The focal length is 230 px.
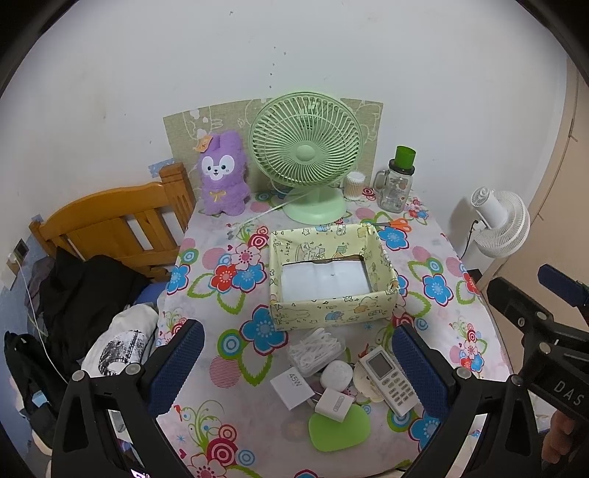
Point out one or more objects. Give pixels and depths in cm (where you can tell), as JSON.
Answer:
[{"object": "white remote", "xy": [388, 379], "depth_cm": 29.1}, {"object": "white floor fan", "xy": [501, 224]}, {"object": "purple plush", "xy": [223, 177], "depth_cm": 52.4}, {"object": "swab cup", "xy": [354, 186], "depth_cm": 60.1}, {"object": "small white adapter", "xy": [333, 403], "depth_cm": 27.1}, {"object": "yellow patterned box", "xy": [331, 311], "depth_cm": 33.2}]

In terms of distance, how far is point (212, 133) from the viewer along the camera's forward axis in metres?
0.51

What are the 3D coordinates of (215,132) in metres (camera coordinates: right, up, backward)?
(-0.218, 0.335, -0.512)

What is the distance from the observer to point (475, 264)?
1176 mm

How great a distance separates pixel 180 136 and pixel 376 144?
1.858 feet

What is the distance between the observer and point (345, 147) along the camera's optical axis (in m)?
0.37

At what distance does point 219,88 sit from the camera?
422 mm

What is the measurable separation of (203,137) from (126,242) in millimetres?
533

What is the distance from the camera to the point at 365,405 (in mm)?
291

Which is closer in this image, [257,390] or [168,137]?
[257,390]

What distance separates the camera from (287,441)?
0.840 feet

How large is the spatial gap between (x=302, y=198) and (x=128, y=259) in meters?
0.77

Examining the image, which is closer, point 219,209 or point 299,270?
point 299,270

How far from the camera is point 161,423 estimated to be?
0.832 feet

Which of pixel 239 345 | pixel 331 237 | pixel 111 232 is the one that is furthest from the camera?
pixel 111 232

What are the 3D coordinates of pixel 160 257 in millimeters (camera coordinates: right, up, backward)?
(-542, -4, -782)

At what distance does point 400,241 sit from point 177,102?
2.235 ft

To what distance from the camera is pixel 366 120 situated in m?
0.53
